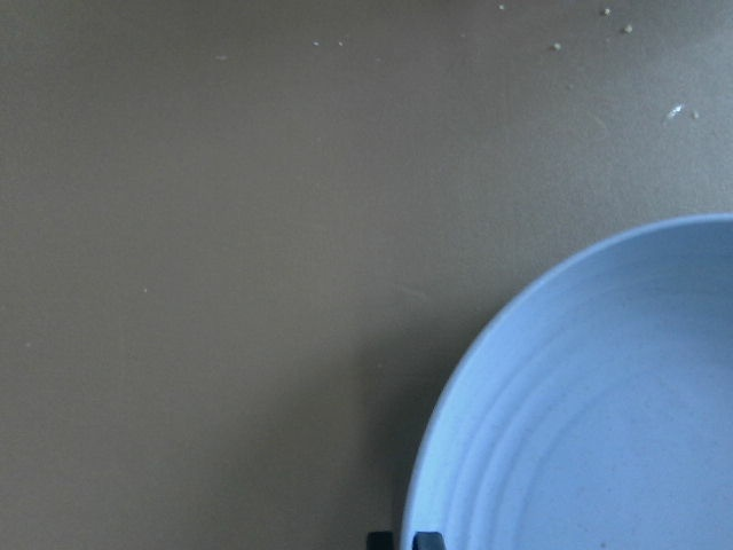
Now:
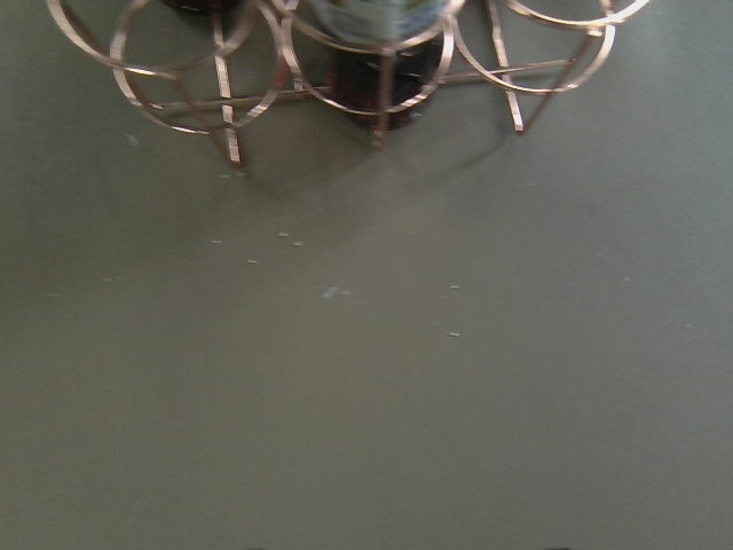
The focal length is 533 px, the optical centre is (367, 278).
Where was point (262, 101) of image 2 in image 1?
out of view
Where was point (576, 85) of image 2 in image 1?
out of view
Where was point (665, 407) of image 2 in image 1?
out of view
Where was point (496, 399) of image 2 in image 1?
out of view
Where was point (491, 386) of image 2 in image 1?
out of view
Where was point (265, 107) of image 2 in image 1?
out of view
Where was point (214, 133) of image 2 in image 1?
out of view
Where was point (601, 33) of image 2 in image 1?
out of view
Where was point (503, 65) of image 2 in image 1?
out of view
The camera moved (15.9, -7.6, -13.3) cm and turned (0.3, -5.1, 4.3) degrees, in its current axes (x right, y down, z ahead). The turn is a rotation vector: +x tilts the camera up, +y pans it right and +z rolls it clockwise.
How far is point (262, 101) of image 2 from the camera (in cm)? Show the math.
In image 1: out of view, so can't triangulate
Depth ≈ 33.3 cm
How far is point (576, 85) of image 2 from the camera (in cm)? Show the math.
In image 1: out of view, so can't triangulate
Depth ≈ 34.3 cm
